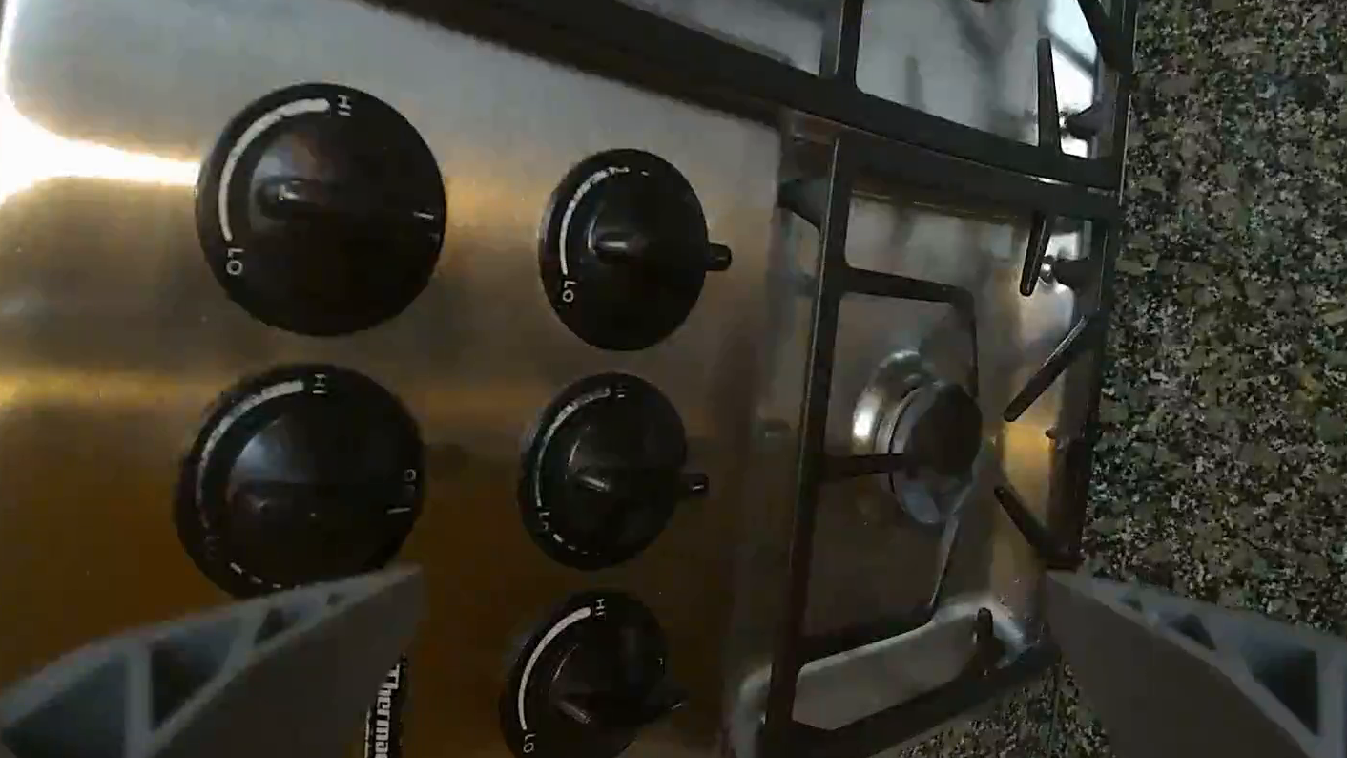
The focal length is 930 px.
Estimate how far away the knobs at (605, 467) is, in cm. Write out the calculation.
True size ≈ 6.7 cm
Endpoints: (533, 540), (671, 402)
Apparent size = √((671 − 533)² + (540 − 402)²) = 195 px
Depth = focal length × true size ÷ apparent size = 930 × 6.7 ÷ 195 = 32.0 cm
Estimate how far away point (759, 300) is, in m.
0.358
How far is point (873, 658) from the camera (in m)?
0.422
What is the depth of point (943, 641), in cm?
46.2
